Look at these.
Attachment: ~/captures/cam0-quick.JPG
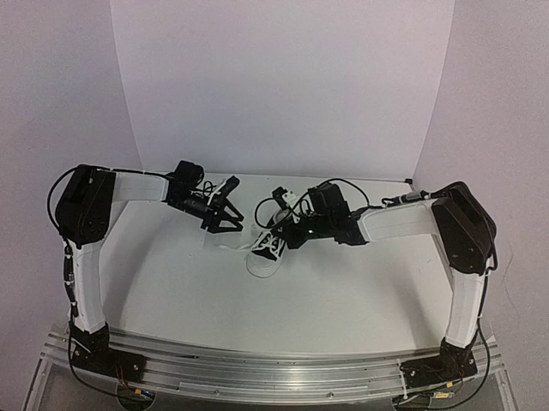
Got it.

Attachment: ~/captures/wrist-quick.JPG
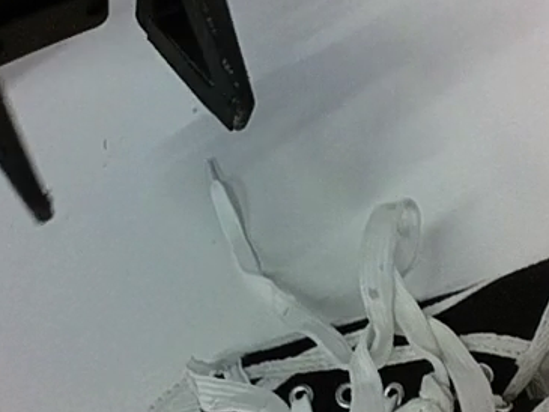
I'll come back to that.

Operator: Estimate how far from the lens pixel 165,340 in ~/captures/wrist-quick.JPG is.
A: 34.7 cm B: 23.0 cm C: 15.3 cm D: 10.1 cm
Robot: B
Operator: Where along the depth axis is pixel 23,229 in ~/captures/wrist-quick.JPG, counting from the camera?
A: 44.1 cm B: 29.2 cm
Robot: B
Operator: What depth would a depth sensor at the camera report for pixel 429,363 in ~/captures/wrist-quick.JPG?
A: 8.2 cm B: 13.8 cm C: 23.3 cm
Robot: B
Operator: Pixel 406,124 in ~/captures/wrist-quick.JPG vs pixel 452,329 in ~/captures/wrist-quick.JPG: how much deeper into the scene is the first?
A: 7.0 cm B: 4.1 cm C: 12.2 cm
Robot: C
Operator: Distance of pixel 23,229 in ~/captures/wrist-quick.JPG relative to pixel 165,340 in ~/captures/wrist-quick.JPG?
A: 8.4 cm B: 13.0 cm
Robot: B
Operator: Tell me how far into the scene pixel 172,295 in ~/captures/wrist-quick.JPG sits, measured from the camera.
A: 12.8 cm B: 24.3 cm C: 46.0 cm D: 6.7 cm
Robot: B
